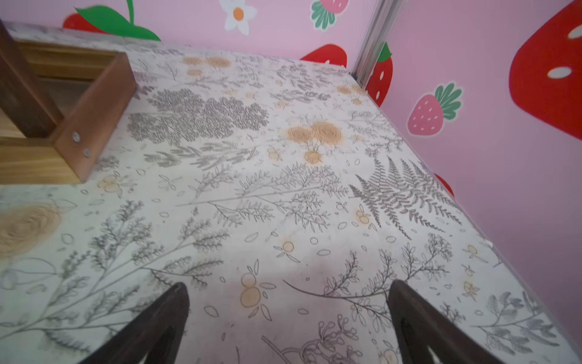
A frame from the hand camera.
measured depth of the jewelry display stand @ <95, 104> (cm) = 17.8
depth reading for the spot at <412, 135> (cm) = 35.8
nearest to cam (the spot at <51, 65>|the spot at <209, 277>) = spot at <209, 277>
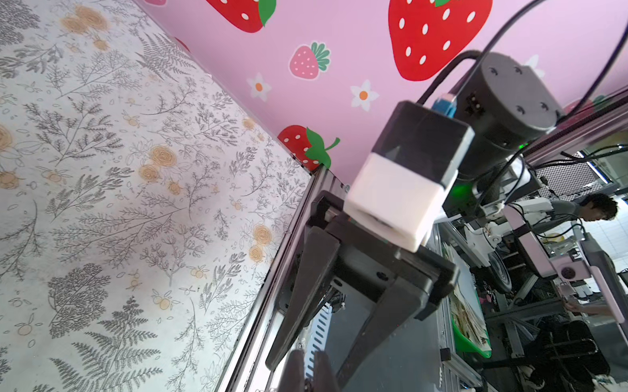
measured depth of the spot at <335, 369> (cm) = 43.8
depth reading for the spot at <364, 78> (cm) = 59.4
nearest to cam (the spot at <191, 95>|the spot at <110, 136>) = spot at <110, 136>
